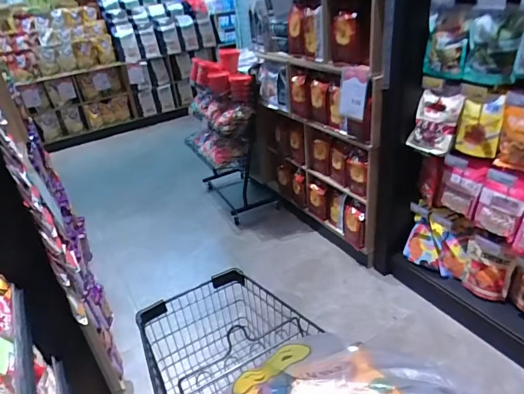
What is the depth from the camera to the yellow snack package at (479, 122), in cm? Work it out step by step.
Opposite edges: (490, 94), (477, 157)
Physical span across the view ≈ 25.1 cm
Span in pixels = √((490 − 477)² + (157 − 94)²) = 64 px
Focal length ≈ 390 px
Depth = focal length × physical span / span in pixels = 390 × 25.1 / 64 = 153.0 cm
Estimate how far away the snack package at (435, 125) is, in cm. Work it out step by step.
Opposite edges: (449, 86), (427, 153)
Physical span across the view ≈ 29.3 cm
Span in pixels = √((449 − 427)² + (153 − 86)²) = 71 px
Depth = focal length × physical span / span in pixels = 390 × 29.3 / 71 = 160.9 cm
